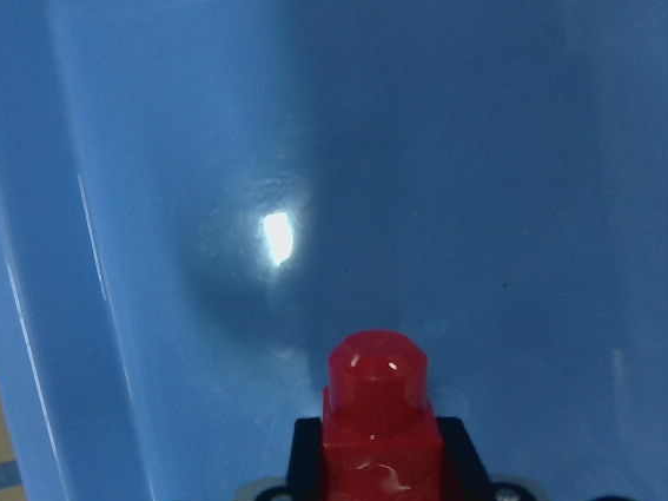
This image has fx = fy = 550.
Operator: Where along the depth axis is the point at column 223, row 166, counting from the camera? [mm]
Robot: The point at column 223, row 166 appears at a camera distance of 174 mm.
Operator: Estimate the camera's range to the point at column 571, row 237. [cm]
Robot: Looking through the camera, the point at column 571, row 237 is about 18.0 cm away.
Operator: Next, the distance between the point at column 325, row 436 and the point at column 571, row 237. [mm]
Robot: The vector from the point at column 325, row 436 to the point at column 571, row 237 has a length of 106 mm.
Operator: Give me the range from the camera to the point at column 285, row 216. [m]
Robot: The distance between the lens and the point at column 285, row 216 is 0.178 m.
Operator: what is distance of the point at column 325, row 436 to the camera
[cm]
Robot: The camera is separated from the point at column 325, row 436 by 13.2 cm.
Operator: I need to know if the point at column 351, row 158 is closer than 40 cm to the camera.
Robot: yes
